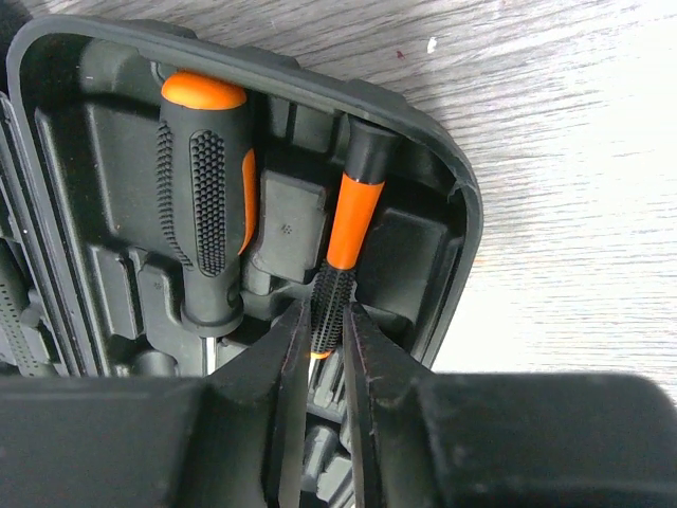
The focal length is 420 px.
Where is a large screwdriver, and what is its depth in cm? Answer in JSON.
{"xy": [205, 153], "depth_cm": 11.1}
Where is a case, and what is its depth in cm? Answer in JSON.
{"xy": [92, 285], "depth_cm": 16.9}
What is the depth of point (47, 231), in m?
0.156
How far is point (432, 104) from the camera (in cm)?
12.1
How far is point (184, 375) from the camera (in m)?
0.197
